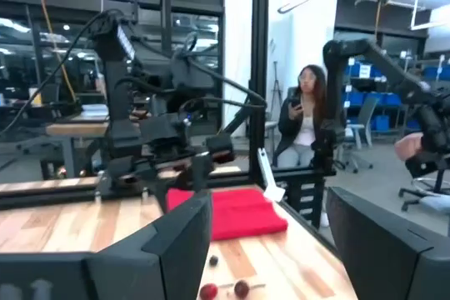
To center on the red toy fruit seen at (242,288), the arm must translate left.
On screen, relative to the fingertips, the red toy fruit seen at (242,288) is lower.
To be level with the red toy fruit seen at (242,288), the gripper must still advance 18.3 centimetres.
